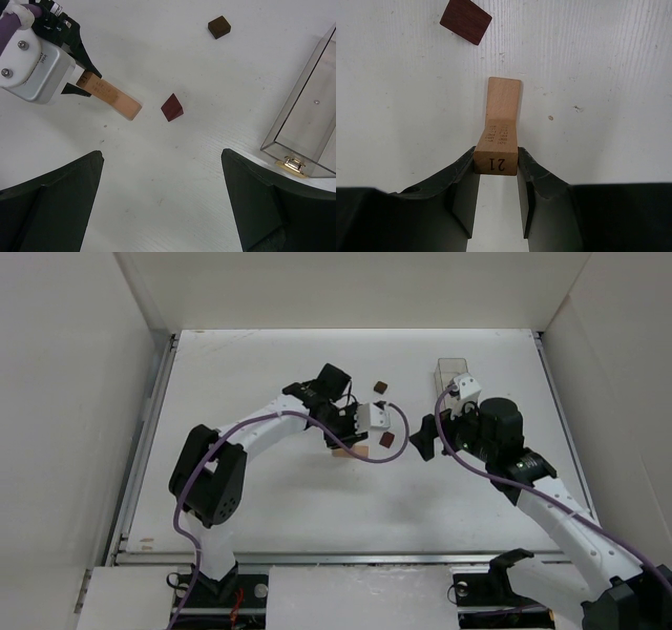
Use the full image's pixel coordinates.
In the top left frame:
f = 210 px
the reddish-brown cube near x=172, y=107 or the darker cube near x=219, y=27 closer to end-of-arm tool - the reddish-brown cube
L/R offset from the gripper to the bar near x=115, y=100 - left: 83 millimeters
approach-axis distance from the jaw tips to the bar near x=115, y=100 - 176 millimeters
